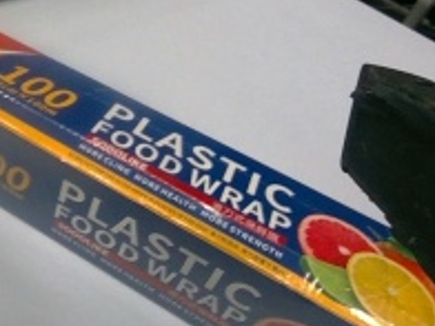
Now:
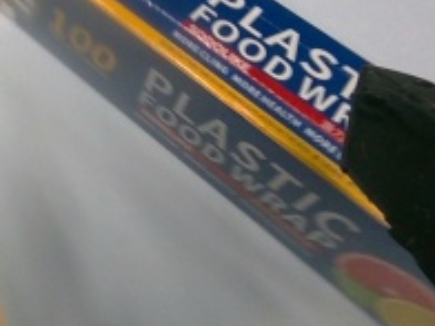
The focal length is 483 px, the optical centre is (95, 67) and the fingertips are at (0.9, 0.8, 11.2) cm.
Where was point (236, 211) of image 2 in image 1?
[156, 308]
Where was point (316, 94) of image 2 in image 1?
[203, 181]
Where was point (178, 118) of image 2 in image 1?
[92, 224]
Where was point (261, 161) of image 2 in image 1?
[170, 249]
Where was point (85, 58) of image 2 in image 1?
[0, 183]
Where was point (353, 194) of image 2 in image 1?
[249, 260]
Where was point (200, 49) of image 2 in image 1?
[104, 157]
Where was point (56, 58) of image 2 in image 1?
out of view
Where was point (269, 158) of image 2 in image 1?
[177, 244]
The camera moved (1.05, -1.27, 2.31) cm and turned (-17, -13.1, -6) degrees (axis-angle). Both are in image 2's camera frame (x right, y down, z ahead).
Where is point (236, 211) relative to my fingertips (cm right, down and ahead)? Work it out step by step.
In image 1: (156, 308)
Lens distortion: small
Corrected for the turn = (156, 308) rotated by (17, 13.1, 6) degrees = (244, 165)
Disparity in y = 165 - 211 = -46 px
Pixels from centre = 165 - 67 = 98 px
Depth = (focal length · move down - pixels from centre · move ahead) / disparity = (483 · (-1.27) - 98 · 2.31) / (-46) = (-613.41 - 226.38) / (-46) = -839.79 / (-46) = 18.3 cm
Right of the camera = (x - centre x) · depth / focal length = (236 - 95) · 18.3 / 483 = 5.3 cm
Down from the camera = (y - centre y) · depth / focal length = (211 - 67) · 18.3 / 483 = 5.5 cm
Offset = (right, down, depth) - fingertips = (5.3, 5.5, 18.3) - (0.9, 0.8, 11.2) = (4.4, 4.7, 7.1) cm
Between the fingers? no
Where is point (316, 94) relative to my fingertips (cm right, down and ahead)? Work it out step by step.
In image 1: (203, 181)
Lens distortion: small
Corrected for the turn = (203, 181) rotated by (17, 13.1, 6) degrees = (317, 56)
Disparity in y = 56 - 94 = -38 px
Pixels from centre = 56 - 67 = -11 px
Depth = (focal length · move down - pixels from centre · move ahead) / disparity = (483 · (-1.27) - (-11) · 2.31) / (-38) = (-613.41 - (-25.41)) / (-38) = -588 / (-38) = 15.5 cm
Right of the camera = (x - centre x) · depth / focal length = (316 - 95) · 15.5 / 483 = 7.1 cm
Down from the camera = (y - centre y) · depth / focal length = (94 - 67) · 15.5 / 483 = 0.9 cm
Offset = (right, down, depth) - fingertips = (7.1, 0.9, 15.5) - (0.9, 0.8, 11.2) = (6.2, 0.1, 4.3) cm
Between the fingers? no
